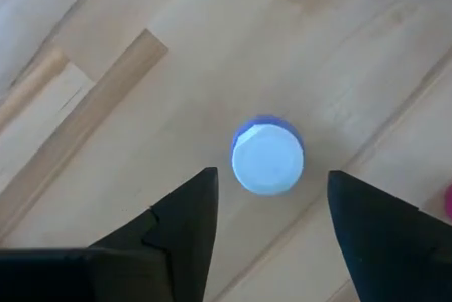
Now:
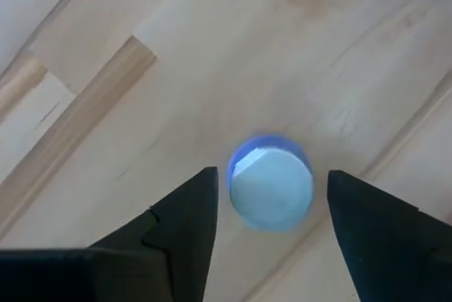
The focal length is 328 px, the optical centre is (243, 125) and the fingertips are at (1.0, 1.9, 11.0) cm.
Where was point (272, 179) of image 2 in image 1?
[269, 151]
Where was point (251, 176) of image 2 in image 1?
[251, 149]
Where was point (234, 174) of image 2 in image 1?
[236, 147]
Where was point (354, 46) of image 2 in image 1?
[348, 41]
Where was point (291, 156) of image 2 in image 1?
[285, 132]
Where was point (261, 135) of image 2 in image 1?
[260, 118]
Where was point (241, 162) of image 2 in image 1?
[241, 137]
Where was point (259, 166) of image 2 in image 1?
[258, 139]
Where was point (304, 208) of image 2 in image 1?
[298, 177]
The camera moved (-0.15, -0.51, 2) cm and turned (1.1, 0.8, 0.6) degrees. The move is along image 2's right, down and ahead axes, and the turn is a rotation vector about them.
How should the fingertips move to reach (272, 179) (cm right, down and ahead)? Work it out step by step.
Match in image 1: (269, 151)
Lens distortion: small
Without the rotation = (269, 151) rotated by (-1.1, -0.8, -0.6) degrees = (265, 157)
Parallax in y = 157 - 179 = -22 px
Pixels from centre = 157 - 125 = 32 px
Depth = (focal length * move down - pixels from centre * move ahead) / parallax = (328 * (-0.51) - 32 * 2) / (-22) = (-167.28 - 64) / (-22) = -231.28 / (-22) = 10.5 cm
Right of the camera = (x - centre x) * depth / focal length = (272 - 243) * 10.5 / 328 = 0.9 cm
Down from the camera = (y - centre y) * depth / focal length = (179 - 125) * 10.5 / 328 = 1.7 cm
Offset = (right, down, depth) - fingertips = (0.9, 1.7, 10.5) - (1.0, 1.9, 11.0) = (-0.1, -0.2, -0.5) cm
Would the fingertips close on that exact spot? yes
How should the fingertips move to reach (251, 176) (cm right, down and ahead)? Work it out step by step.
Match in image 1: (251, 149)
Lens distortion: small
Without the rotation = (251, 149) rotated by (-1.1, -0.8, -0.6) degrees = (247, 155)
Parallax in y = 155 - 176 = -21 px
Pixels from centre = 155 - 125 = 30 px
Depth = (focal length * move down - pixels from centre * move ahead) / parallax = (328 * (-0.51) - 30 * 2) / (-21) = (-167.28 - 60) / (-21) = -227.28 / (-21) = 10.8 cm
Right of the camera = (x - centre x) * depth / focal length = (251 - 243) * 10.8 / 328 = 0.3 cm
Down from the camera = (y - centre y) * depth / focal length = (176 - 125) * 10.8 / 328 = 1.7 cm
Offset = (right, down, depth) - fingertips = (0.3, 1.7, 10.8) - (1.0, 1.9, 11.0) = (-0.7, -0.2, -0.2) cm
Would the fingertips close on that exact spot? yes
